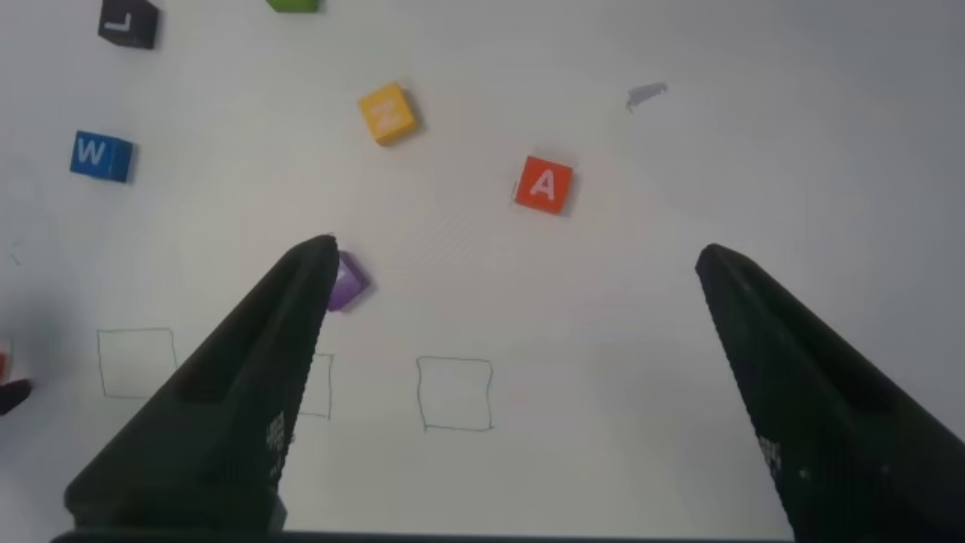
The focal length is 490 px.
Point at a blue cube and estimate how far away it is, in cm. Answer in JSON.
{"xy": [101, 151], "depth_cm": 33.1}
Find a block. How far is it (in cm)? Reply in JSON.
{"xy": [386, 112], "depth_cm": 31.6}
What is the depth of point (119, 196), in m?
0.347
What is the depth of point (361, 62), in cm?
33.4
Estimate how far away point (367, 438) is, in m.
0.334
